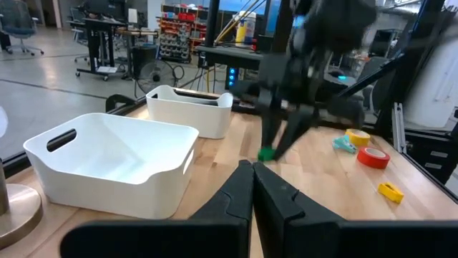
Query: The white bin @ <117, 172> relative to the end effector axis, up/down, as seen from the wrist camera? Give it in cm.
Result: 13 cm down
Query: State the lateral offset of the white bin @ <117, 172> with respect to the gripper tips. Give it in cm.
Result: 20 cm to the left
